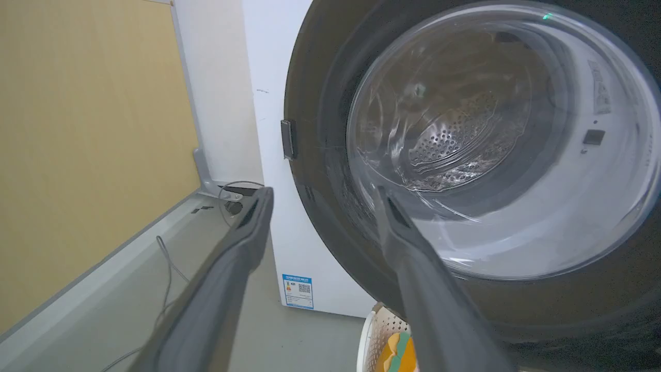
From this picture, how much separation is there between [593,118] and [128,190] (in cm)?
109.4

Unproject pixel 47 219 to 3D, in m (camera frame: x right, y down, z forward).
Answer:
(-0.681, 0.095, 0.577)

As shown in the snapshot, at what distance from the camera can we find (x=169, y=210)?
3.082 ft

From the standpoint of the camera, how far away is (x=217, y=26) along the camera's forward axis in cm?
84.6

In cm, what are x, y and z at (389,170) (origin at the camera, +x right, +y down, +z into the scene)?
(10.7, -1.7, 44.7)

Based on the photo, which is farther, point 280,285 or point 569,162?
point 280,285

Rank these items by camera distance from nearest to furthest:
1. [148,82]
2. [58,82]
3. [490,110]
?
[490,110], [58,82], [148,82]

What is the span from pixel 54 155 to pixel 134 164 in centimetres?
21.5

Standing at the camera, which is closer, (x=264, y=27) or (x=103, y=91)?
(x=264, y=27)

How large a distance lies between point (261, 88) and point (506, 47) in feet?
1.136

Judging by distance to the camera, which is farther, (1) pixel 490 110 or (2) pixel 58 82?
(2) pixel 58 82

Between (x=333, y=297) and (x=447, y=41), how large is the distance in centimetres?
53.3

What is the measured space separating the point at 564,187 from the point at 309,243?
442 millimetres

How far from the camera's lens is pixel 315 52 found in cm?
32.5

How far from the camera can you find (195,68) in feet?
3.036

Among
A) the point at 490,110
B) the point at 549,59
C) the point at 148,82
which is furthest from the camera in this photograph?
the point at 148,82

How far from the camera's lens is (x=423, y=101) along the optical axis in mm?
391

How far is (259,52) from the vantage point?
0.362 meters

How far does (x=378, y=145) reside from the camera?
428 millimetres

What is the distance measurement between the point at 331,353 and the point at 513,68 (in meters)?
0.626

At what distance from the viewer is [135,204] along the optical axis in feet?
2.636

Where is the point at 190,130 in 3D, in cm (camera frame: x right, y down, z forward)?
(-54.5, -19.7, 99.0)

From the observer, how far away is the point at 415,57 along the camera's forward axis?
1.140 ft
